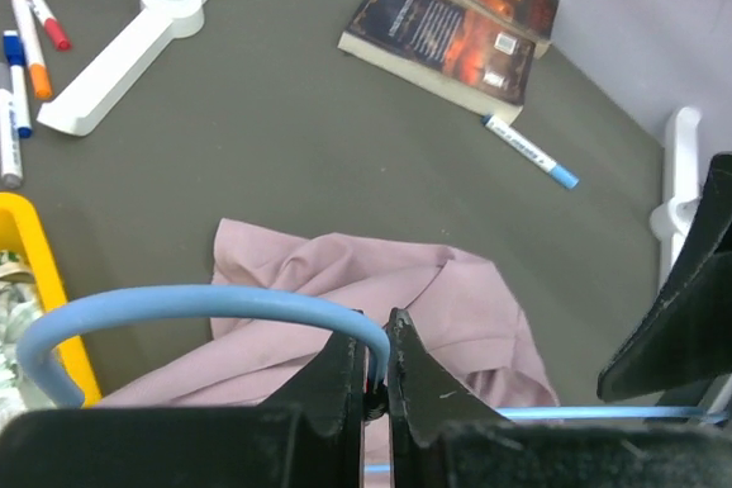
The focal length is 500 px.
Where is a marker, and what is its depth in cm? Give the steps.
Position in the image: (497, 124)
Edge pixels: (485, 116), (575, 185)
Apparent size = √((575 - 485)² + (185 - 116)²) = 113 px
Real size ≈ 12.4 cm
Distance = focal length · real size / apparent size = 500 · 12.4 / 113 = 54.9 cm
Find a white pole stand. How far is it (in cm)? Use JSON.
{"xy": [670, 219], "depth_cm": 52.6}
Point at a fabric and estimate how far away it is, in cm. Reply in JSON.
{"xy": [471, 323], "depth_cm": 38.4}
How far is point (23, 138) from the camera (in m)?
0.399
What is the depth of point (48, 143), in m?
0.403
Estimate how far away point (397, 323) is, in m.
0.131
